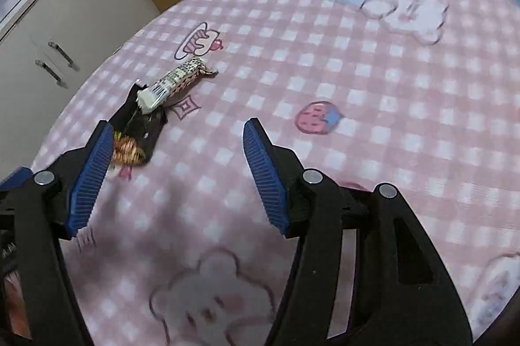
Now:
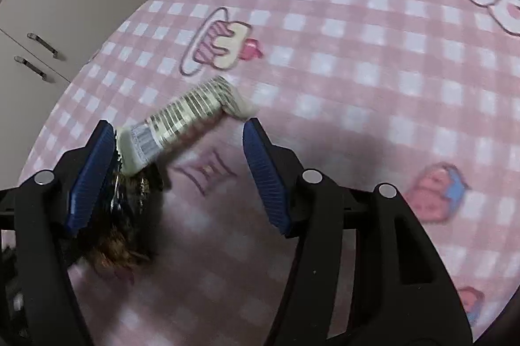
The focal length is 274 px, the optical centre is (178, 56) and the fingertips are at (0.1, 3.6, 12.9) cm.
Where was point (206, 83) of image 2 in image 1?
[189, 61]
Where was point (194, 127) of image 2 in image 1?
[179, 82]
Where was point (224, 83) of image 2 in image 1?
[200, 61]
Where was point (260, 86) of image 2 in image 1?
[219, 63]
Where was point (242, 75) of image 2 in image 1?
[209, 58]
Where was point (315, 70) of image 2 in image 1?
[251, 54]
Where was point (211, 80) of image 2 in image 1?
[191, 60]
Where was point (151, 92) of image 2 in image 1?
[155, 70]
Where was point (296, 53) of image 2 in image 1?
[242, 46]
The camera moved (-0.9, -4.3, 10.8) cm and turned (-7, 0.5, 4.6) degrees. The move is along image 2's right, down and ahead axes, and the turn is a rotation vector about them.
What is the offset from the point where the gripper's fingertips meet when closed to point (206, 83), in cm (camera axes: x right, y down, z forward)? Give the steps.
Same point in image 1: (189, 61)
Lens distortion: small
Corrected for the turn = (189, 61) rotated by (7, -0.5, -4.6) degrees = (186, 27)
Parallax in y = 27 − 83 = -56 px
Pixels from centre = 27 − 56 = -29 px
Depth = (focal length × move down − pixels from centre × move ahead) ÷ parallax = (274 × (-4.3) − (-29) × 10.8) ÷ (-56) = (-1178.2 − (-313.2)) ÷ (-56) = -865 ÷ (-56) = 15.4 cm
Right of the camera = (x − centre x) × depth ÷ focal length = (206 − 178) × 15.4 ÷ 274 = 1.6 cm
Down from the camera = (y − centre y) × depth ÷ focal length = (83 − 56) × 15.4 ÷ 274 = 1.5 cm
Offset = (right, down, depth) − fingertips = (1.6, 1.5, 15.4) − (0.1, 3.6, 12.9) = (1.5, -2.1, 2.5) cm
If I closed now, would that point be between the fingertips? no
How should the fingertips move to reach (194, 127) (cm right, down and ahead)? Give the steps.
Same point in image 1: (179, 82)
Lens distortion: small
Corrected for the turn = (179, 82) rotated by (7, -0.5, -4.6) degrees = (177, 48)
Parallax in y = 48 − 127 = -79 px
Pixels from centre = 48 − 56 = -8 px
Depth = (focal length × move down − pixels from centre × move ahead) ÷ parallax = (274 × (-4.3) − (-8) × 10.8) ÷ (-79) = (-1178.2 − (-86.4)) ÷ (-79) = -1091.8 ÷ (-79) = 13.8 cm
Right of the camera = (x − centre x) × depth ÷ focal length = (194 − 178) × 13.8 ÷ 274 = 0.8 cm
Down from the camera = (y − centre y) × depth ÷ focal length = (127 − 56) × 13.8 ÷ 274 = 3.6 cm
Offset = (right, down, depth) − fingertips = (0.8, 3.6, 13.8) − (0.1, 3.6, 12.9) = (0.7, 0.0, 0.9) cm
If I closed now, would that point be between the fingertips? maybe
